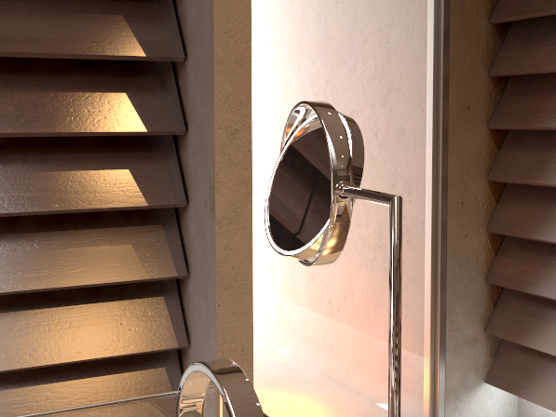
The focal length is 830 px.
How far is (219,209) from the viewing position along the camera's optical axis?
2.01m

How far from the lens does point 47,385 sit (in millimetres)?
2103

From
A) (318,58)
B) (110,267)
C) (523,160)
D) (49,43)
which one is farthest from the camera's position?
(523,160)

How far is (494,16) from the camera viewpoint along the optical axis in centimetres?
295

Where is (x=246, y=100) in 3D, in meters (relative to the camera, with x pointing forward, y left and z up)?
(2.02, 0.08, 0.26)

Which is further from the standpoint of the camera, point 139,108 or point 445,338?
point 445,338

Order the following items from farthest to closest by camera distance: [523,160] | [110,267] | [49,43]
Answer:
[523,160] > [110,267] > [49,43]

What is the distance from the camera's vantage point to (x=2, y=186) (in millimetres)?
1973

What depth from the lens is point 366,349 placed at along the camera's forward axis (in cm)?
290

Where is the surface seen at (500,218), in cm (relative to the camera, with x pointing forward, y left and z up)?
(301, -81, -3)

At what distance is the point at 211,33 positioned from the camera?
1.97 metres

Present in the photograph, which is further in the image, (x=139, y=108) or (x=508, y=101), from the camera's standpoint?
(x=508, y=101)

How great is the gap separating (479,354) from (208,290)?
1.41 m

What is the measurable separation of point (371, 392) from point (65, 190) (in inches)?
55.5

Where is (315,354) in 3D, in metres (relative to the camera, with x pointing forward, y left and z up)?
(2.80, -0.13, -0.49)

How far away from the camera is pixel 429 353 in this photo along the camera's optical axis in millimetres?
3023

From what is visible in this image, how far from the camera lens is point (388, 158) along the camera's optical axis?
9.40ft

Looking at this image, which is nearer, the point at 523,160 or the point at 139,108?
the point at 139,108

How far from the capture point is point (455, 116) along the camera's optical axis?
2944 mm

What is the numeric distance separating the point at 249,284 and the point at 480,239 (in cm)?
127

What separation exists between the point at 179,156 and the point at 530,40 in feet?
4.57

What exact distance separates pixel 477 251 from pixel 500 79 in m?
0.64

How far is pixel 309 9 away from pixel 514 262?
3.83 ft
